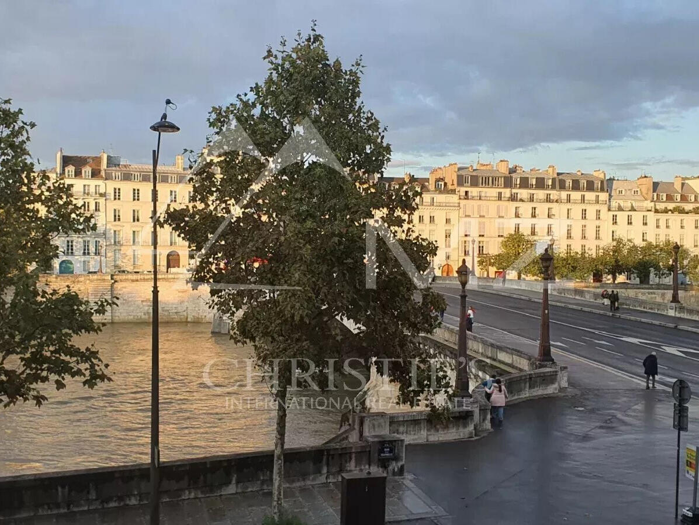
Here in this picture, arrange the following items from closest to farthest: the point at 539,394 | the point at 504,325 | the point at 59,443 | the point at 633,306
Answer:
1. the point at 539,394
2. the point at 59,443
3. the point at 504,325
4. the point at 633,306

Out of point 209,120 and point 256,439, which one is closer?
point 209,120

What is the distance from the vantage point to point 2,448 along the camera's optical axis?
94.7 feet

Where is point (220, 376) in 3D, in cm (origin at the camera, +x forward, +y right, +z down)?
(4553, -829, 730)

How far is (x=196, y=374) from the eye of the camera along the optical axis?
4541 centimetres

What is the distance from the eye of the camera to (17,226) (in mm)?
11836

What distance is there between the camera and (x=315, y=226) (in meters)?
11.1

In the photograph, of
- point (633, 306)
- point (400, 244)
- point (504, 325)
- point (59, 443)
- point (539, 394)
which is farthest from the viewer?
point (633, 306)

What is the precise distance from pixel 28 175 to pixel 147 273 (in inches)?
2627

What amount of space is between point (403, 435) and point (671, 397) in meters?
10.8

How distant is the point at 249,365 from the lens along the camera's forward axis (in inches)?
1850

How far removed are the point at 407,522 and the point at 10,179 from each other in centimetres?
909

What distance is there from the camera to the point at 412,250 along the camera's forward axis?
12.0 m

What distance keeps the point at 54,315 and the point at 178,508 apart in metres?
4.08

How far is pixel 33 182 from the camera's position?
1268 centimetres

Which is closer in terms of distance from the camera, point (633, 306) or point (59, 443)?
point (59, 443)

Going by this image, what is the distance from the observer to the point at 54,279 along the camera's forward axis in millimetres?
69750

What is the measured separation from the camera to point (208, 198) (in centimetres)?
1232

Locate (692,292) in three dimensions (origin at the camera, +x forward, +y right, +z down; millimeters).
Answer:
(68438, 33159, 2883)

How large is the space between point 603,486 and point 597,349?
21.1 metres

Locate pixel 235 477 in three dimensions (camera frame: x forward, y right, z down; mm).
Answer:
(13539, -2175, 4105)

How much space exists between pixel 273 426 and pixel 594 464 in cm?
1843

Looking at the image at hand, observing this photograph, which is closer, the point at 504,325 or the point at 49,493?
the point at 49,493
